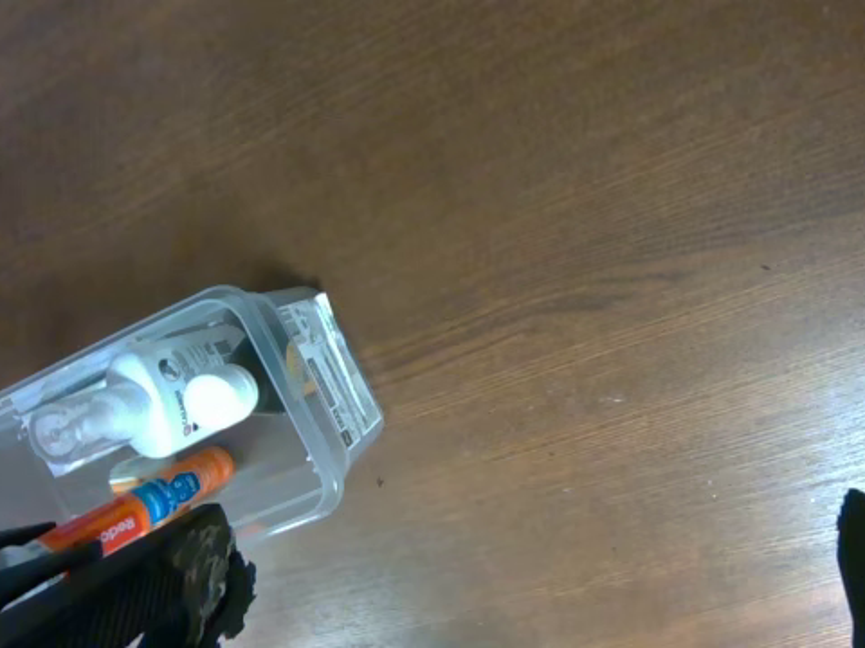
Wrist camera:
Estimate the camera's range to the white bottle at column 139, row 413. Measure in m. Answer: Around 0.301 m.
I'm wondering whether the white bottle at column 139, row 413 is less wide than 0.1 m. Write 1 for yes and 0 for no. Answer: 1
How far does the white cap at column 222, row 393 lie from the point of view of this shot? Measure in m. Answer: Around 0.286 m.
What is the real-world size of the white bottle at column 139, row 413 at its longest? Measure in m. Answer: Around 0.112 m.
